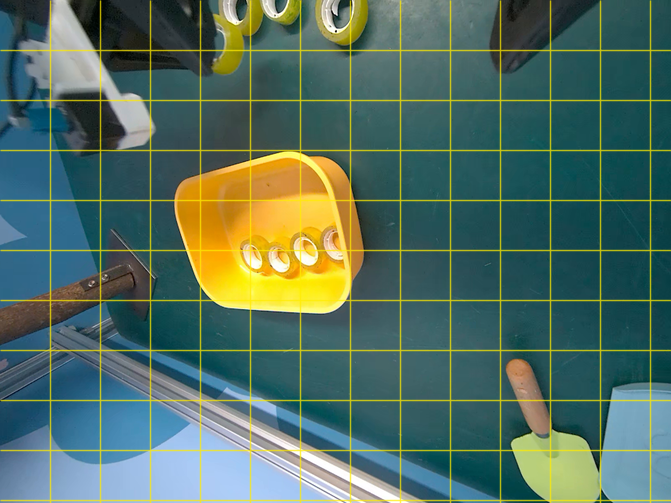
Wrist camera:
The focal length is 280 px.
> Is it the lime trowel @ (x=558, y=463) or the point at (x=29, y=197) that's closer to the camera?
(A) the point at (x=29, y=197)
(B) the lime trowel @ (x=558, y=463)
B
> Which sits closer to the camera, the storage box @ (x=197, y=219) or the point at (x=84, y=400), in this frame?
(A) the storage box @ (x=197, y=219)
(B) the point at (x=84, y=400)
A
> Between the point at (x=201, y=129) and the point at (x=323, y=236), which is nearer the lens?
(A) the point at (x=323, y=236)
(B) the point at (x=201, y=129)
A
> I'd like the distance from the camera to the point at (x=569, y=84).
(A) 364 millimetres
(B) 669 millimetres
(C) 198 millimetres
C
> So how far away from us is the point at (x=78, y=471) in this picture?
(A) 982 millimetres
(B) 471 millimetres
B
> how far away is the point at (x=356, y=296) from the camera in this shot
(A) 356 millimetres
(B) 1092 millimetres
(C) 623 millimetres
A
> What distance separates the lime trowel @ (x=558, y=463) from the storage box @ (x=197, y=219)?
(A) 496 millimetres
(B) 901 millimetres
A
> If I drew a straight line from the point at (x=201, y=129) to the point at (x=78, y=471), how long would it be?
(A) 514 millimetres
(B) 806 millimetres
A
